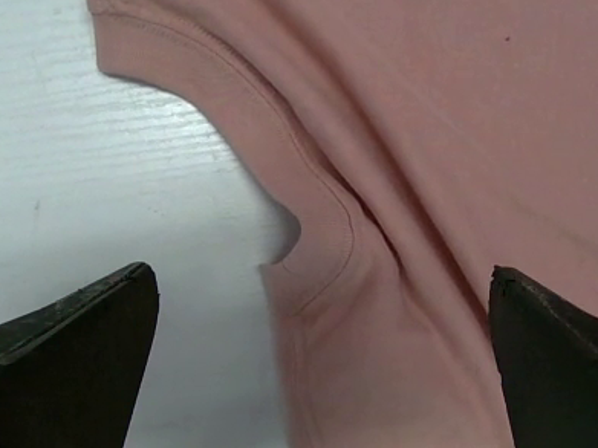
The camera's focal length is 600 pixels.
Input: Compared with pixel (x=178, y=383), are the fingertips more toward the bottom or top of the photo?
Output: top
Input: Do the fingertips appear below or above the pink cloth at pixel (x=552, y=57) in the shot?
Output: below
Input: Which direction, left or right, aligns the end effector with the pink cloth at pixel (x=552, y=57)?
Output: right
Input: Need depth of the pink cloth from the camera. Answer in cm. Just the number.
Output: 27.5
